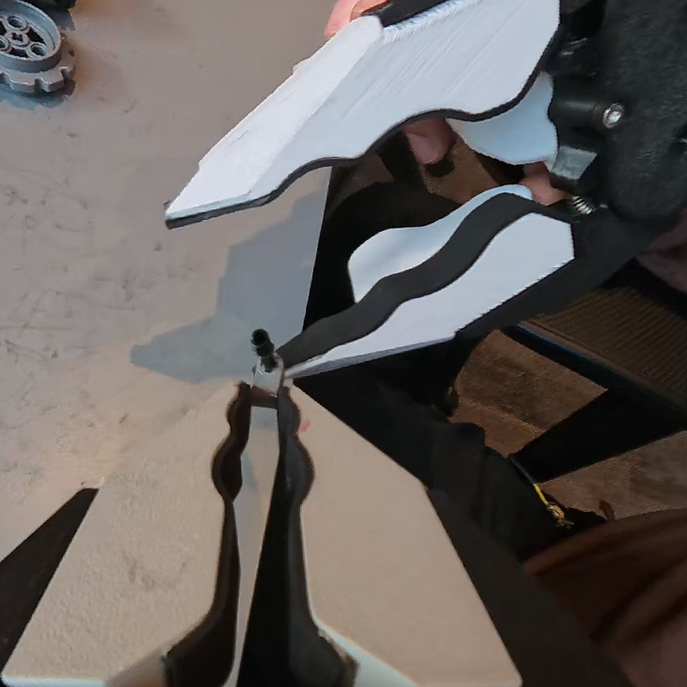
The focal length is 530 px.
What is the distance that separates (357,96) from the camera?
5.28 inches

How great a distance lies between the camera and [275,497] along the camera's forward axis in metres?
0.181

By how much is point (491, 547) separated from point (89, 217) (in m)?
0.181

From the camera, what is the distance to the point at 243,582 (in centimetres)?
15.5

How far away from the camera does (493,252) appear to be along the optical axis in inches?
6.59

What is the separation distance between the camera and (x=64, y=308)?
17.3 cm

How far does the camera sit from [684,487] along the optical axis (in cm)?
141.9

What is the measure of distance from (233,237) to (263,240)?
0.014 m

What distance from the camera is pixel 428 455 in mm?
326

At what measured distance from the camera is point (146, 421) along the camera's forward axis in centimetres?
16.7

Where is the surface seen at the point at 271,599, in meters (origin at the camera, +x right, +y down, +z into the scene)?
(-0.025, 0.087, 0.162)

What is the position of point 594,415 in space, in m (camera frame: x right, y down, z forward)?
(0.183, 0.062, 0.425)

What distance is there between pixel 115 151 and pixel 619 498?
136.8 centimetres

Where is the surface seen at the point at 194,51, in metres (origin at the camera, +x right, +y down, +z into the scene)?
(-0.073, -0.131, 0.266)

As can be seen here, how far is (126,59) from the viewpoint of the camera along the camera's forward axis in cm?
24.3
